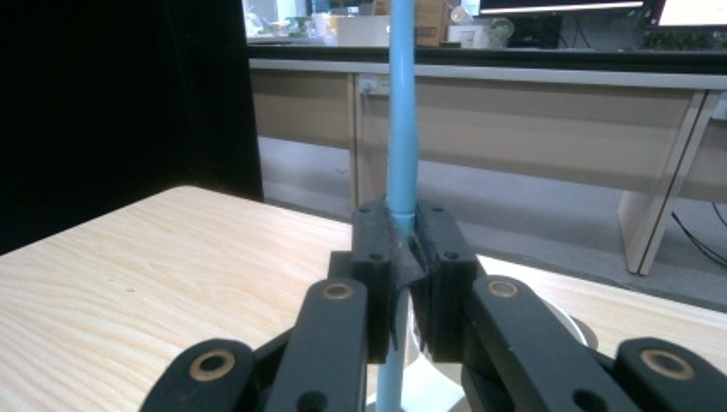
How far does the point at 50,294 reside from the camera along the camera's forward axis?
1.122 feet

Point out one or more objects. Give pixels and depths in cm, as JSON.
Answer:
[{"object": "light blue stick", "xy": [403, 110], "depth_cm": 9.3}]

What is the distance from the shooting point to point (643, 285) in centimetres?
124.3

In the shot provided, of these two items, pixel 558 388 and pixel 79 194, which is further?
pixel 79 194

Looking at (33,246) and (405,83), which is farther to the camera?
(33,246)

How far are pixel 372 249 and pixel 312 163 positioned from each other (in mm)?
2244

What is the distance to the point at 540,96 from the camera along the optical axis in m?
1.133

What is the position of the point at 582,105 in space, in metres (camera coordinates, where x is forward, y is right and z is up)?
(1.092, 0.646, 0.295)

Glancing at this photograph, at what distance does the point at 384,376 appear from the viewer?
100mm

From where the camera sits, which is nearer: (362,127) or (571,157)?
(571,157)

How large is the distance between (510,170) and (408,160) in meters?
1.287

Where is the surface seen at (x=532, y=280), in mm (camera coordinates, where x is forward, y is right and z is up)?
(345, 157, -70)

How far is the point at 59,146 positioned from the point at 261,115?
88.5cm

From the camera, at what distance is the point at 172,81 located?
1.094 metres

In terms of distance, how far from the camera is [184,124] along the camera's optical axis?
3.745ft

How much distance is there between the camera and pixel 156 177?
1080mm

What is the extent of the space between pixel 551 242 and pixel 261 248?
138.2cm

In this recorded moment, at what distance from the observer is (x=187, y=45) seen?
111.9cm
